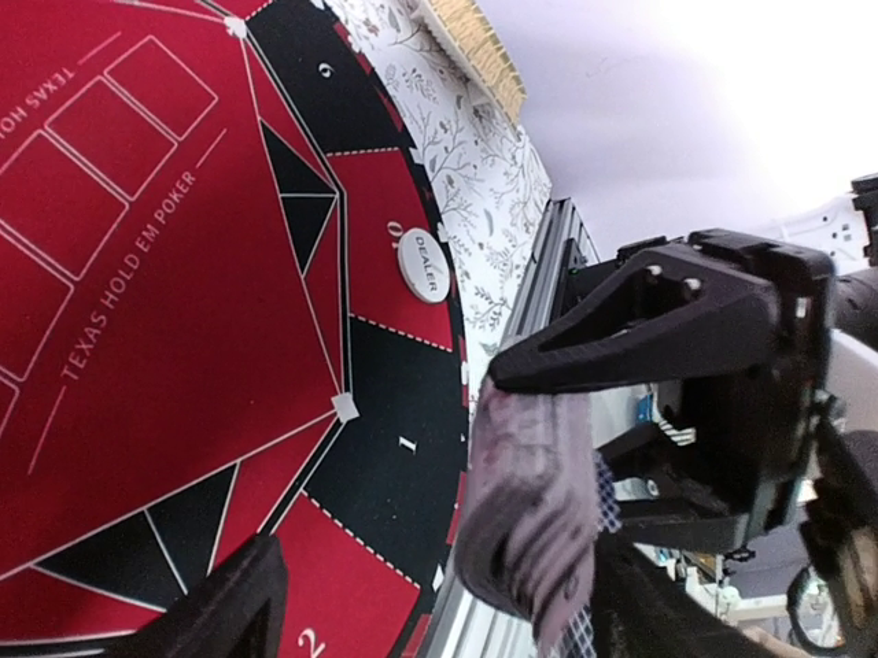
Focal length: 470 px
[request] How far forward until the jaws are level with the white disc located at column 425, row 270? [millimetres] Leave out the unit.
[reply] 206
